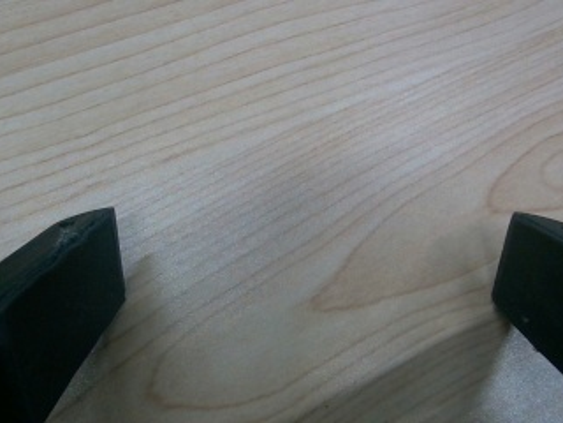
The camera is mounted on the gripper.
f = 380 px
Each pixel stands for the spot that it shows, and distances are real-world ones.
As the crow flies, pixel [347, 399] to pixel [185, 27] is 12.8 cm.
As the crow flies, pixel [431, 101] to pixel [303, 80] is 4.2 cm.
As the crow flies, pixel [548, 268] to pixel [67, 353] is 8.8 cm.
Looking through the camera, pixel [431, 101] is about 12.3 cm away.
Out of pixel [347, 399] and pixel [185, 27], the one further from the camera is pixel [185, 27].
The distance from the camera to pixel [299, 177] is 11.0 cm.
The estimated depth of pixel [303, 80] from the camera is 12.6 cm.
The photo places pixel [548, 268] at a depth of 7.2 cm.
